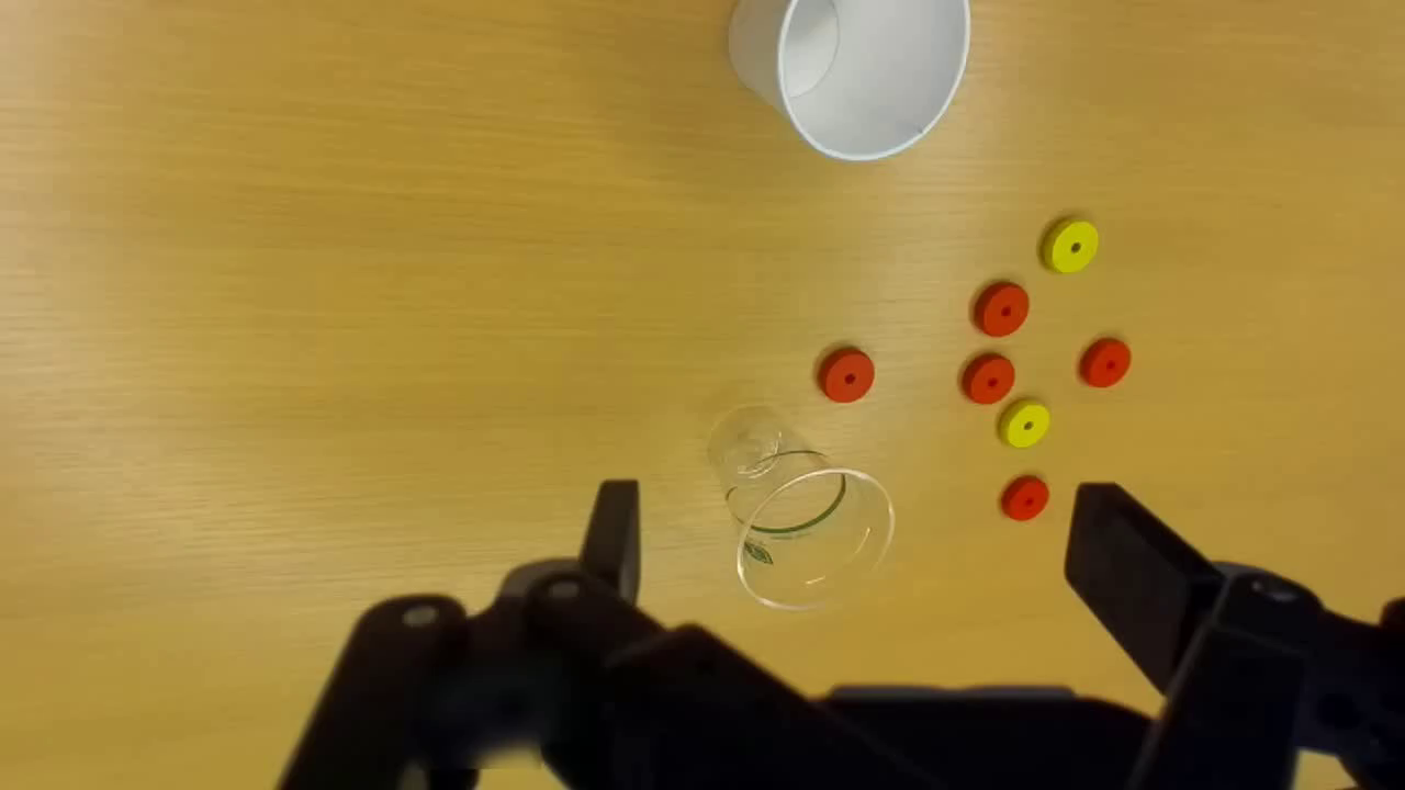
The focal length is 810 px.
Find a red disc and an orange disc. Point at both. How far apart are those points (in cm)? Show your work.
Red disc: pixel (988, 380), depth ≈ 55.6 cm
Orange disc: pixel (846, 371), depth ≈ 52.1 cm
Offset across the image ≈ 10.4 cm
Depth offset = 55.6 - 52.1 = 3.5 cm
Straight-line distance = √(offset across the image² + depth offset²) = √(10.4² + 3.5²) = 11.0 cm
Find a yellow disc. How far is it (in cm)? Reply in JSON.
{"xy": [1070, 243], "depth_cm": 52.8}
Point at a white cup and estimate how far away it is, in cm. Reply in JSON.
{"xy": [851, 61], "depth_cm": 43.3}
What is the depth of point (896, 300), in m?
0.516
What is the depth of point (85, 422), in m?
0.408
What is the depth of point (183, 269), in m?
0.392
